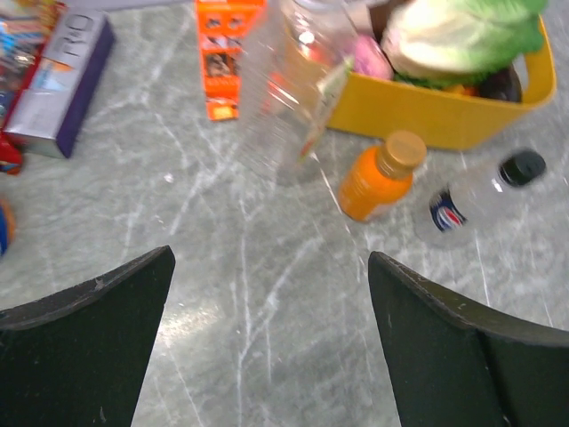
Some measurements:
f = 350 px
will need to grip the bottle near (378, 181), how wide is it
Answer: Approx. 0.058 meters.
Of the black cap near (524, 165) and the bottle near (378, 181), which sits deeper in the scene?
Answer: The bottle.
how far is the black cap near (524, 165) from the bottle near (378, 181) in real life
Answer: Approx. 0.122 meters.
